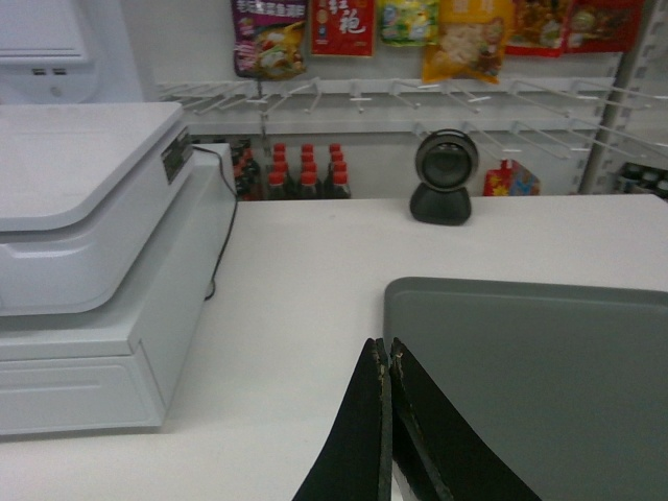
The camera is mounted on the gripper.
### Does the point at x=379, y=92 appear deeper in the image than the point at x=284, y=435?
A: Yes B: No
A

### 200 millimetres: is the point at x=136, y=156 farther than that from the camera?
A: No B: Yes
B

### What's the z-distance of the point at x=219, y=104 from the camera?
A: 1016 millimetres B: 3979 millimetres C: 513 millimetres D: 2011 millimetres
A

